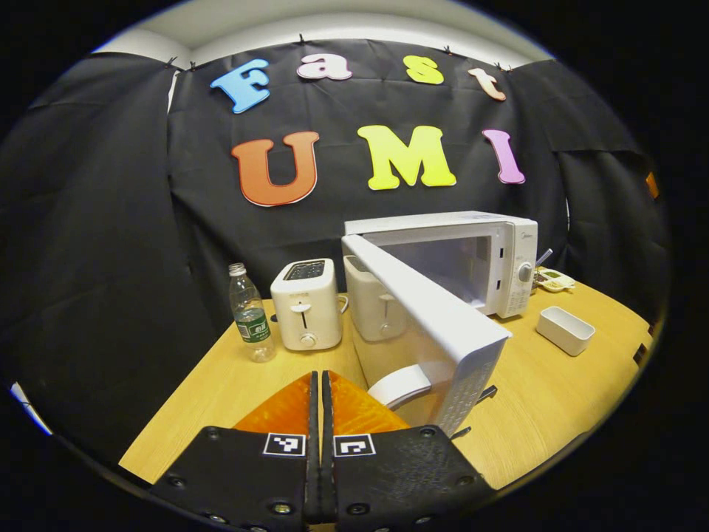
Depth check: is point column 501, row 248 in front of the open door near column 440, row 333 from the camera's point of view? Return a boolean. false
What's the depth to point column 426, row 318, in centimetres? I'd say 11.5 centimetres.
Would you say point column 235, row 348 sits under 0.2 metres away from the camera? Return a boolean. false
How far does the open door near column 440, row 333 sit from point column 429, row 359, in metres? Best guess: 0.020 metres.
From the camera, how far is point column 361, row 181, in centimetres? 74.9 centimetres.
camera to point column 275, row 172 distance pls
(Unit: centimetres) It's about 69.4 centimetres away.
